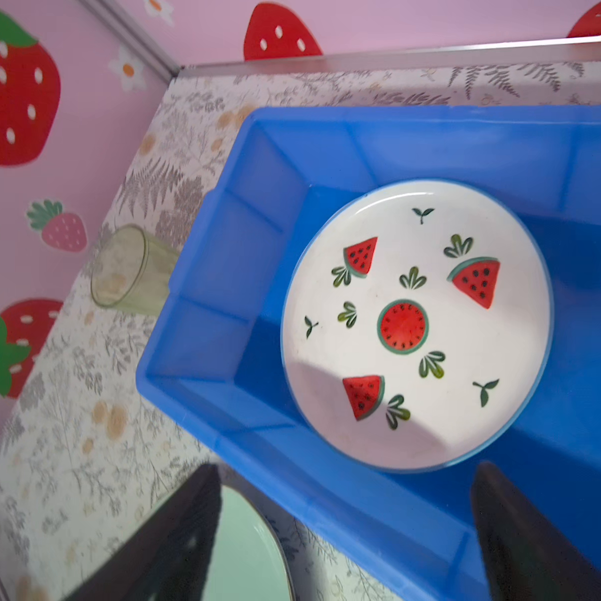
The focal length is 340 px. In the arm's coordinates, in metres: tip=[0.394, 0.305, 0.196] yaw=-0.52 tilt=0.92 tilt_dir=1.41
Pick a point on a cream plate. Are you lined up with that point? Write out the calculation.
Cream plate: pixel (416, 322)
Where the gripper would land, going straight down: (432, 458)
Gap right in the image ≈ -0.005 m
Gap up in the image ≈ 0.086 m
Image right, in the arm's axes = (cos(yaw), sin(yaw)) = (cos(-0.52), sin(-0.52)) = (0.868, -0.497)
Image up, in the arm's axes = (-sin(yaw), cos(yaw)) = (0.497, 0.868)
Move = gap right × image right + gap up × image up = -0.005 × (0.868, -0.497) + 0.086 × (0.497, 0.868) = (0.038, 0.077) m
New position = tip + move = (0.394, 0.305) + (0.038, 0.077) = (0.432, 0.382) m
Length of the move = √(0.038² + 0.077²) = 0.086 m
Lined up (within 0.02 m)? 0.086 ≥ 0.02, so no
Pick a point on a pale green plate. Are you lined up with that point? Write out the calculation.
Pale green plate: pixel (249, 568)
Where the gripper would land, going straight down: (432, 458)
Gap right in the image ≈ -0.174 m
Gap up in the image ≈ -0.086 m
Image right, in the arm's axes = (cos(yaw), sin(yaw)) = (cos(-0.52), sin(-0.52)) = (0.868, -0.497)
Image up, in the arm's axes = (-sin(yaw), cos(yaw)) = (0.497, 0.868)
Move = gap right × image right + gap up × image up = -0.174 × (0.868, -0.497) + (-0.086) × (0.497, 0.868) = (-0.194, 0.012) m
New position = tip + move = (0.394, 0.305) + (-0.194, 0.012) = (0.200, 0.317) m
Length of the move = √((-0.194)² + 0.012²) = 0.194 m
Lined up (within 0.02 m)? 0.194 ≥ 0.02, so no
